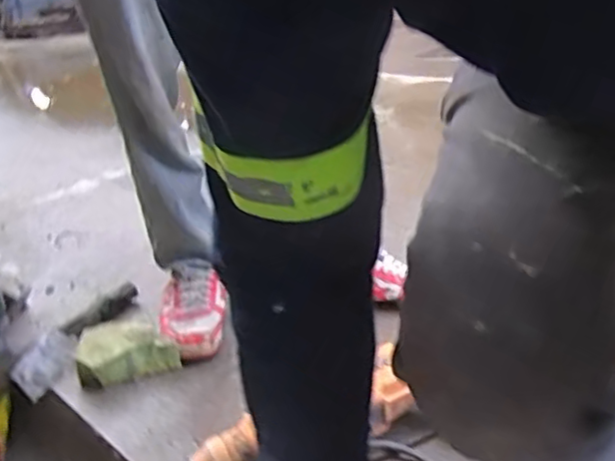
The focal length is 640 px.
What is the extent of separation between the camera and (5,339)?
1.086 meters

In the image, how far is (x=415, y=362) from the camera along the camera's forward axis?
1.131 ft

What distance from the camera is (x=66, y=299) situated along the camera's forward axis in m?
1.321

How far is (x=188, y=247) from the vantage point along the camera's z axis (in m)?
1.120

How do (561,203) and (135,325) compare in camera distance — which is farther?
(135,325)

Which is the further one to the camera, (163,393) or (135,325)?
(135,325)

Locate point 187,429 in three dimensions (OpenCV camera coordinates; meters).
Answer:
(-0.167, 0.273, 0.905)

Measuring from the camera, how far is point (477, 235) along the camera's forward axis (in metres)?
0.322

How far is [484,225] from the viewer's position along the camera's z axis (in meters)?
0.325

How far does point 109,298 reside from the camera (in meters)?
1.223

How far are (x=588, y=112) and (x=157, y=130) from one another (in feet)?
2.479

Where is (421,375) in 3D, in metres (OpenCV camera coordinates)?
(0.058, 0.074, 0.340)

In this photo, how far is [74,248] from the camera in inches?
62.84

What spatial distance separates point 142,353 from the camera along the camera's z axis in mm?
1019

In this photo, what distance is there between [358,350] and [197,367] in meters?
0.653

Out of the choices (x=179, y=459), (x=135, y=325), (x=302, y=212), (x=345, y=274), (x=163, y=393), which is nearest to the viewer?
(x=302, y=212)

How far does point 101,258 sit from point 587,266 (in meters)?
1.344

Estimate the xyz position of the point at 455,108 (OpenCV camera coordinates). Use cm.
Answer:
(10.1, -8.4, 43.5)

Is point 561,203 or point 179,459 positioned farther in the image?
point 179,459

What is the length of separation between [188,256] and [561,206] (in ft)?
2.892

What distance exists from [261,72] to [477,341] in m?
0.157

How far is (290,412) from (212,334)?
2.211ft

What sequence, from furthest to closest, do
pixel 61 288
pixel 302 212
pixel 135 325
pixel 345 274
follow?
pixel 61 288, pixel 135 325, pixel 345 274, pixel 302 212
